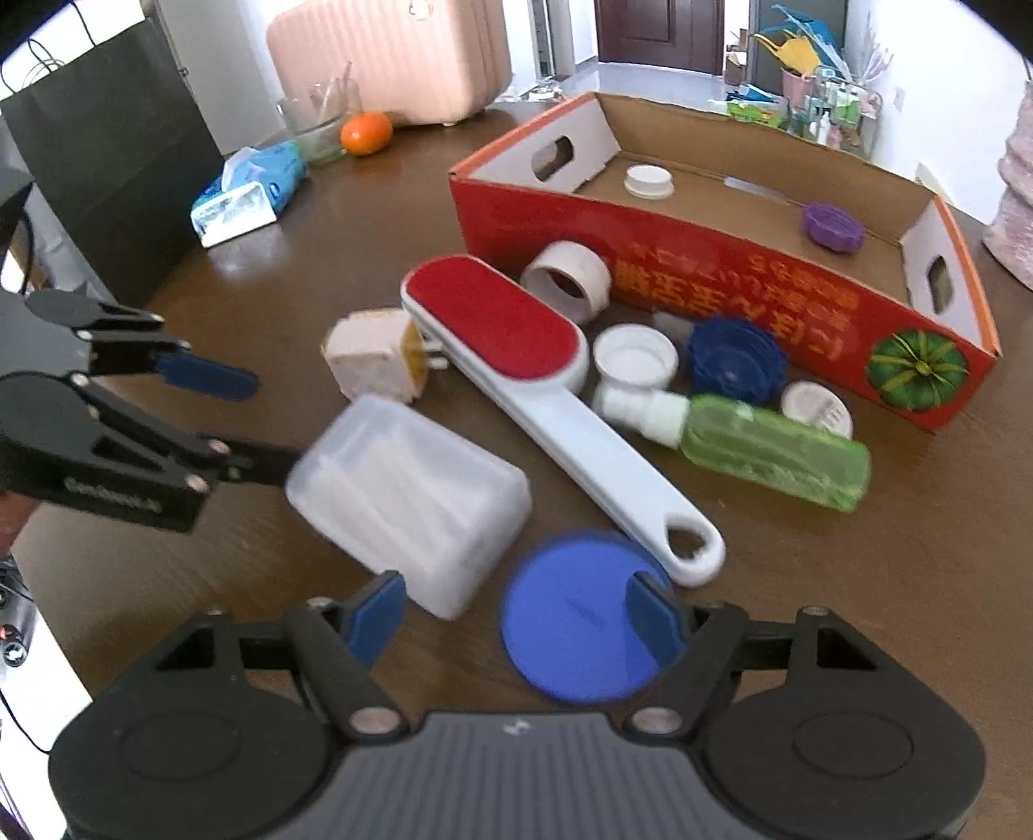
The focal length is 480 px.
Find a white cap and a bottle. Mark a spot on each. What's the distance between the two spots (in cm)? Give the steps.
White cap: pixel (658, 415), depth ~ 20.2 cm
Bottle: pixel (726, 435), depth ~ 19.2 cm
Gap across the image ~ 3.0 cm
Depth gap = 20.2 - 19.2 = 1.0 cm
Total distance = sqrt(gap across the image**2 + depth gap**2) = sqrt(3.0**2 + 1.0**2) = 3.2 cm
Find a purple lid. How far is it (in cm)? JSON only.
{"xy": [830, 225], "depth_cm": 27.7}
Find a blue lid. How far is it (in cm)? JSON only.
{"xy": [736, 360], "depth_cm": 22.0}
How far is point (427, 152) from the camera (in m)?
0.454
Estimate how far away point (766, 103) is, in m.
1.756
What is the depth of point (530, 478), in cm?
21.9
